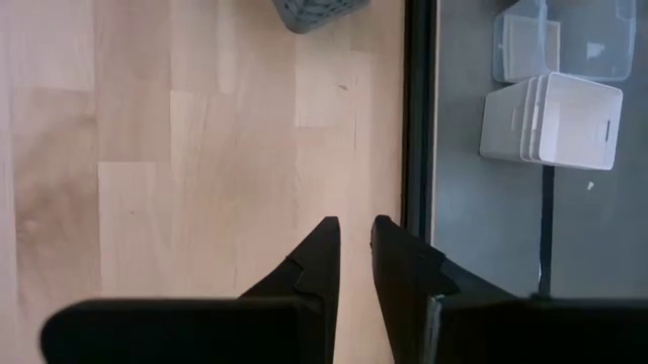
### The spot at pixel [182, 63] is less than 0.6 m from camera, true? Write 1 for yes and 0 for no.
1

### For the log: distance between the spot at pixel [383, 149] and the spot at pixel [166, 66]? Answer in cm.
My estimate is 18.7 cm.

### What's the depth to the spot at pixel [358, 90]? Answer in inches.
About 11.2 in from the camera.

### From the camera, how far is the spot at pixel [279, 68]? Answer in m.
About 0.265 m.

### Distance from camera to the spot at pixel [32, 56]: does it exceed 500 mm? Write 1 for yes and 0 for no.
0

